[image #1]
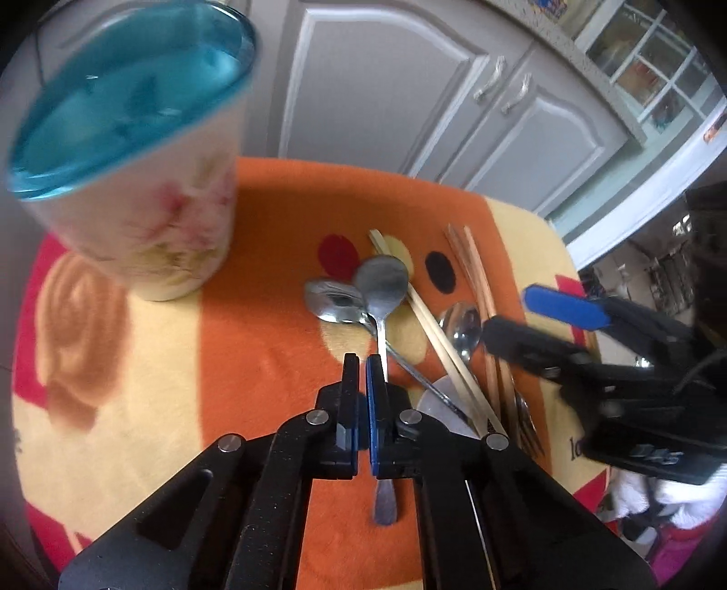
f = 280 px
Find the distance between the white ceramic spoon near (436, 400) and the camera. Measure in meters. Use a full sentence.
The range from the camera to the white ceramic spoon near (436, 400) is 0.160 m.
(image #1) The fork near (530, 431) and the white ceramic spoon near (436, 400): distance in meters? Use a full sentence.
In the real scene, the fork near (530, 431) and the white ceramic spoon near (436, 400) are separated by 0.086 m, point to point.
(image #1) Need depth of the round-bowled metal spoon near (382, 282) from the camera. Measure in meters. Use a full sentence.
The scene depth at the round-bowled metal spoon near (382, 282) is 0.174 m.
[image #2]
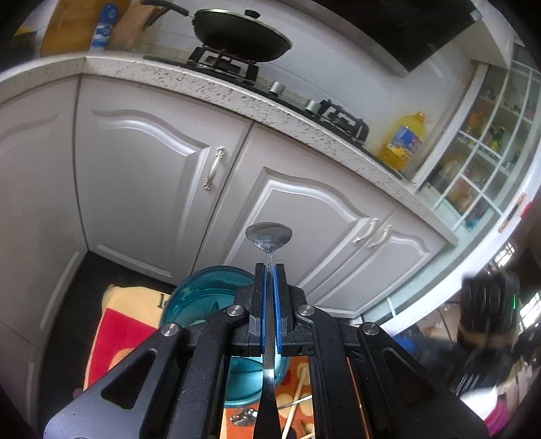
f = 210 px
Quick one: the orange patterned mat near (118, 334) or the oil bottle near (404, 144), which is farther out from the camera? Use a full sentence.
Depth comparison of the oil bottle near (404, 144) and the orange patterned mat near (118, 334): the farther is the oil bottle.
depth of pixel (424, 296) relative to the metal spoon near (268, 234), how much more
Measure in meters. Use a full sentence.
Pixel (424, 296) is more remote from the camera than the metal spoon near (268, 234) by 0.564 m.
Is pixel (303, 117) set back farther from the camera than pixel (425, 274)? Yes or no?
No.
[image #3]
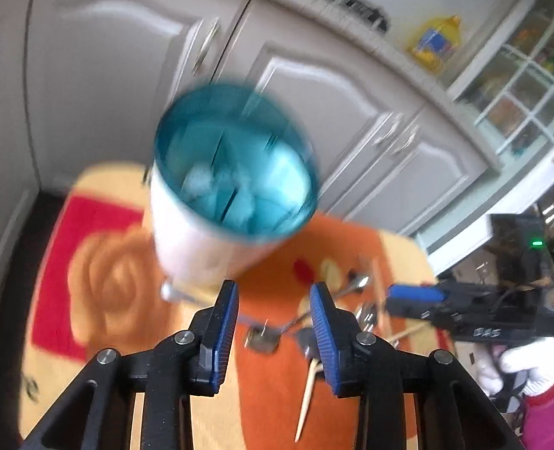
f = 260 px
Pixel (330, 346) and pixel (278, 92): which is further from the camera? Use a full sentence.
For pixel (330, 346) versus pixel (278, 92), the deeper object is pixel (278, 92).
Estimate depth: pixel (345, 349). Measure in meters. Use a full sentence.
As far as I can tell, pixel (345, 349) is 0.074 m from the camera.
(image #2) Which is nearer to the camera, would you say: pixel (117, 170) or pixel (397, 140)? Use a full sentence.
The nearer to the camera, of pixel (117, 170) and pixel (397, 140), is pixel (117, 170).
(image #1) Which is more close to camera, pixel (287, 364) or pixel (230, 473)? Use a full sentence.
Between pixel (287, 364) and pixel (230, 473), the one closer to the camera is pixel (230, 473).
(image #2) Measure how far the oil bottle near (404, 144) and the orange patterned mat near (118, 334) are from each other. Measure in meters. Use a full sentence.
As the crow flies, the oil bottle near (404, 144) to the orange patterned mat near (118, 334) is 1.163 m.
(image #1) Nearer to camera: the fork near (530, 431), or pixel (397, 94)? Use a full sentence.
Of the two, the fork near (530, 431) and pixel (397, 94), the one nearest the camera is the fork near (530, 431).
